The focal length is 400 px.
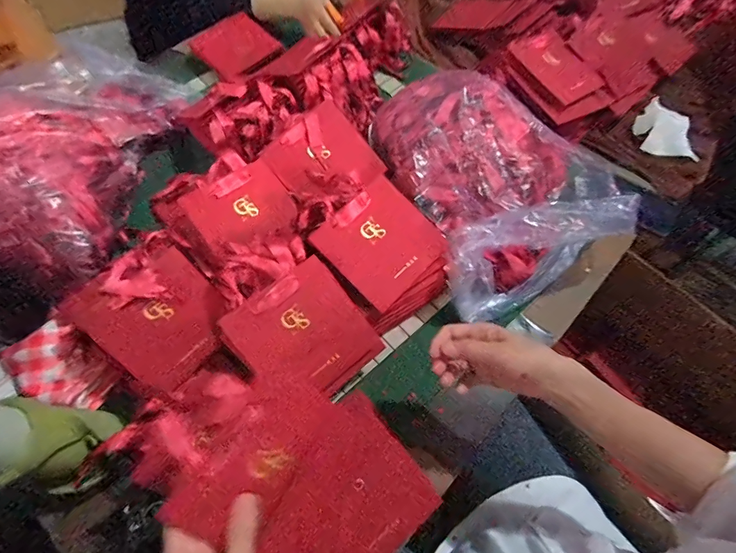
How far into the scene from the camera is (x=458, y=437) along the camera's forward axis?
23.79 inches

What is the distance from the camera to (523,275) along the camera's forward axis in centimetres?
59.0

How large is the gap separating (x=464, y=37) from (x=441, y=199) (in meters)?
0.444

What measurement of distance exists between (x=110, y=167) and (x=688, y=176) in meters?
1.005

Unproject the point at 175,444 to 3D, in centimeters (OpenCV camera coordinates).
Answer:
(-15.3, 13.3, 31.5)

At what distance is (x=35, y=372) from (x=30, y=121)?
0.348 metres

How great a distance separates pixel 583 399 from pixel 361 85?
1.997 ft

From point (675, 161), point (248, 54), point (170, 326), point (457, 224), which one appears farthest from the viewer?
point (248, 54)

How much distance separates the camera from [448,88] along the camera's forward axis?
1.980 feet

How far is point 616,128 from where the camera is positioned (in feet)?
2.304

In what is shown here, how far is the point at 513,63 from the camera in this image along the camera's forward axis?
2.126 feet

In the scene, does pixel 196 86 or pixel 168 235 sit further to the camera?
pixel 196 86

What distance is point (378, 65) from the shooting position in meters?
0.804

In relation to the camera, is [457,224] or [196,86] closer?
[457,224]

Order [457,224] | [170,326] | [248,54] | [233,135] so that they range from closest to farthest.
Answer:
[170,326], [457,224], [233,135], [248,54]

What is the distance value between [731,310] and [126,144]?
1452 millimetres

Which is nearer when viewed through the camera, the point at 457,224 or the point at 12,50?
the point at 457,224

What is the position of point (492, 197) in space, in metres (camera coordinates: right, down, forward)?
(0.179, -0.113, 0.569)

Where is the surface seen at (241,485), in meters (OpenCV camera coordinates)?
(-0.103, 0.170, 0.322)

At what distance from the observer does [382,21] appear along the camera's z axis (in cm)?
78.4

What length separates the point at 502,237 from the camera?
522mm

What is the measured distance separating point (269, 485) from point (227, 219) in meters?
0.340

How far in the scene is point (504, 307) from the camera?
1.913 ft
